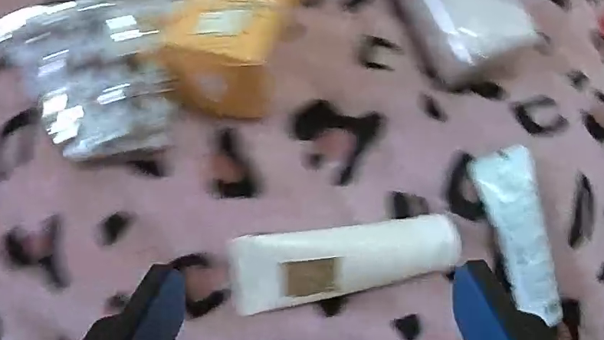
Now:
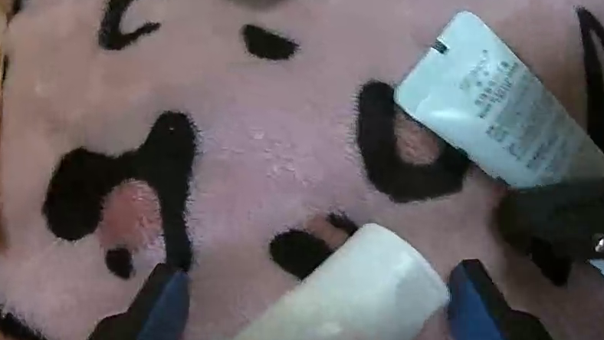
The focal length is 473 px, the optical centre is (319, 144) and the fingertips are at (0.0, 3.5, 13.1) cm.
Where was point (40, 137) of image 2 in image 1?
[305, 83]
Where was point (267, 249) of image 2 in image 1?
[384, 195]
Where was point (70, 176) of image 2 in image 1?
[312, 110]
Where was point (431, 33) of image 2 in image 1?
[501, 145]
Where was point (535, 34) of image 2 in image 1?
[553, 175]
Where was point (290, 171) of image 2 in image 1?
[412, 169]
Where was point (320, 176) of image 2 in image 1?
[423, 179]
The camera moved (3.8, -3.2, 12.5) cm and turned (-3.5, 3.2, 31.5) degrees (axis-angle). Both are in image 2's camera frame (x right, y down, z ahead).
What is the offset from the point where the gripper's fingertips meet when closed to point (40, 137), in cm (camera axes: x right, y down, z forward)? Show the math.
Same point in image 1: (305, 83)
Lens distortion: too large to triangulate
Estimated depth: about 11.6 cm
Right of the camera: about -7.8 cm
Down from the camera: about -0.2 cm
Offset = (right, down, depth) - fingertips = (-7.8, -0.2, 11.6) - (0.0, 3.5, 13.1) = (-7.8, -3.7, -1.5) cm
If I closed now, would that point be between the fingertips? no
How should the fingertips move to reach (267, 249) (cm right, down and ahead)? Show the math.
Same point in image 1: (384, 195)
Lens distortion: small
Without the rotation = (384, 195) rotated by (3.5, -3.2, -31.5) degrees = (368, 133)
Parallax in y = 133 - 249 = -116 px
Pixels from centre = 133 - 144 = -11 px
Depth = (focal length * move down - pixels from centre * move ahead) / parallax = (473 * (-3.2) - (-11) * 12.5) / (-116) = (-1513.6 - (-137.5)) / (-116) = -1376.1 / (-116) = 11.9 cm
Right of the camera = (x - centre x) * depth / focal length = (267 - 319) * 11.9 / 473 = -1.3 cm
Down from the camera = (y - centre y) * depth / focal length = (249 - 144) * 11.9 / 473 = 2.6 cm
Offset = (right, down, depth) - fingertips = (-1.3, 2.6, 11.9) - (0.0, 3.5, 13.1) = (-1.3, -0.9, -1.2) cm
If I closed now, would that point be between the fingertips? maybe
